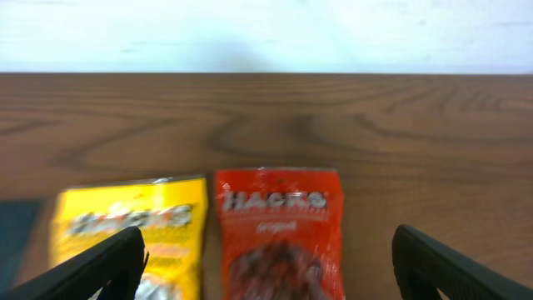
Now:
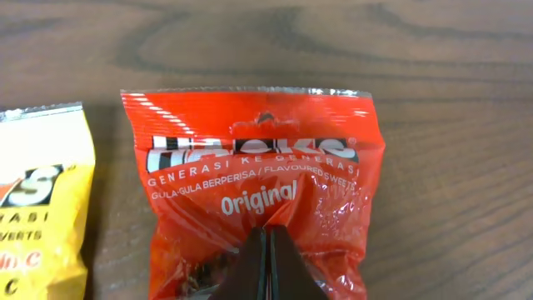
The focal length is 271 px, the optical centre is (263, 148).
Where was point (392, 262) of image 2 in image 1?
[362, 271]
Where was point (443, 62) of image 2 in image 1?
[399, 152]
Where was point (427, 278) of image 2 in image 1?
[382, 282]
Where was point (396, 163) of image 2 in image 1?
[367, 214]
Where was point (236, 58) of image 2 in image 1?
[275, 146]
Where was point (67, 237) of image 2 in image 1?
[196, 241]
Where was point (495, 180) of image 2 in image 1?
[427, 227]
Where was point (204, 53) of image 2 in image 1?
[257, 142]
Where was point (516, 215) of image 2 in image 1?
hidden
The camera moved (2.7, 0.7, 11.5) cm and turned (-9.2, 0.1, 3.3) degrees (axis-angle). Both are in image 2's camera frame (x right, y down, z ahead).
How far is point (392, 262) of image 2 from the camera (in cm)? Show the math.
Match in image 1: (362, 271)
Lens distortion: small
With the camera's turn undone = (362, 271) rotated by (9.2, -0.1, -3.3) degrees = (361, 216)
Disparity in y = 216 - 262 = -46 px
Pixels from centre = 216 - 148 = 68 px
Depth = (focal length × move down - pixels from centre × move ahead) / disparity = (271 × 0.7 - 68 × 11.5) / (-46) = (189.7 - 782) / (-46) = -592.3 / (-46) = 12.9 cm
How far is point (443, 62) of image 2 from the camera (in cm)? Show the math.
Match in image 1: (399, 152)
Lens distortion: small
With the camera's turn undone = (399, 152) rotated by (9.2, -0.1, -3.3) degrees = (399, 100)
Disparity in x = 399 - 443 = -44 px
Pixels from centre = 399 - 263 = 136 px
Depth = (focal length × move right - pixels from centre × move ahead) / disparity = (271 × 2.7 - 136 × 11.5) / (-44) = (731.7 - 1564) / (-44) = -832.3 / (-44) = 18.9 cm
